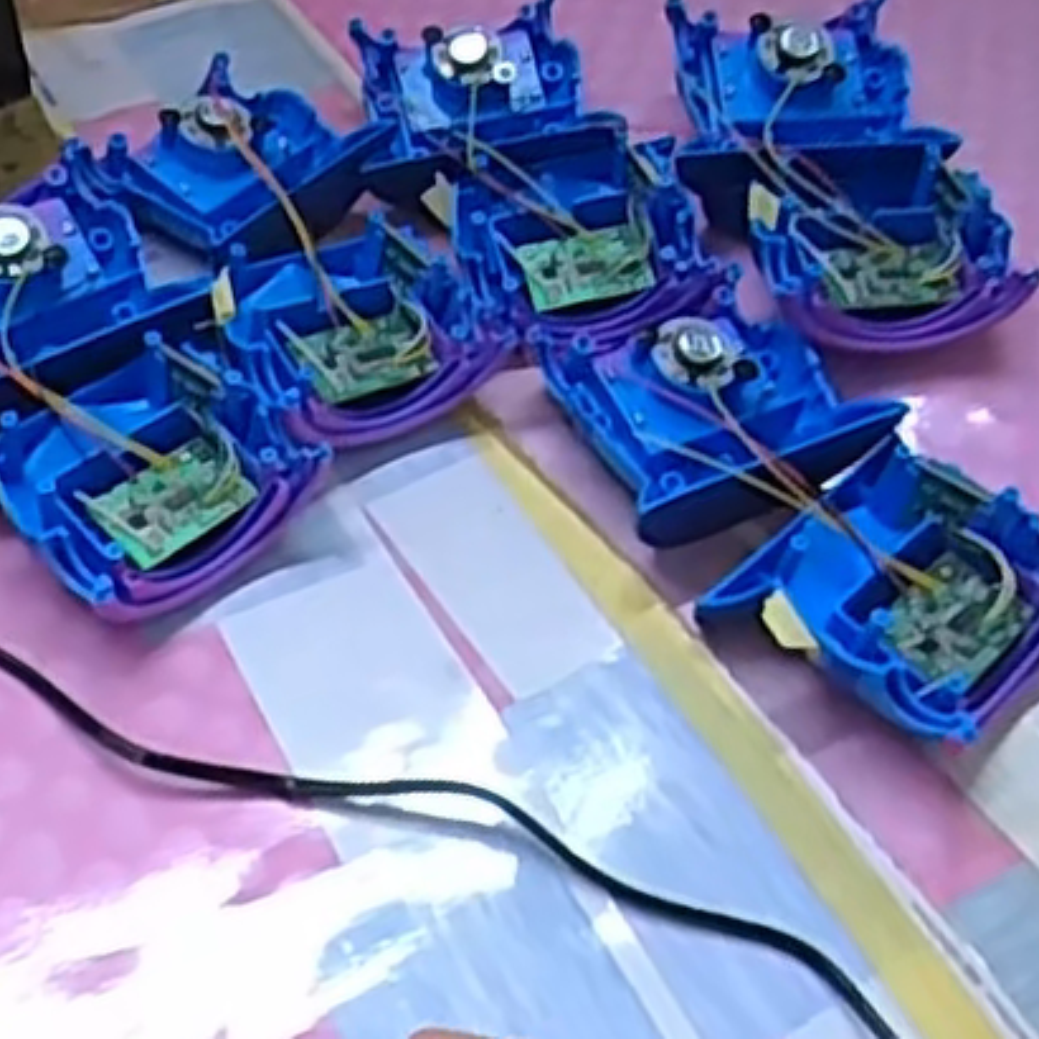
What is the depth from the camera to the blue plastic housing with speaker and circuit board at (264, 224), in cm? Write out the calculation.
Opposite edges: (213, 58), (464, 400)
Physical size across the view ≈ 14.7 cm
Apparent size = √((464 - 213)² + (400 - 58)²) = 424 px
Focal length ≈ 1550 px
Depth = focal length × physical size / apparent size = 1550 × 14.7 / 424 = 53.7 cm
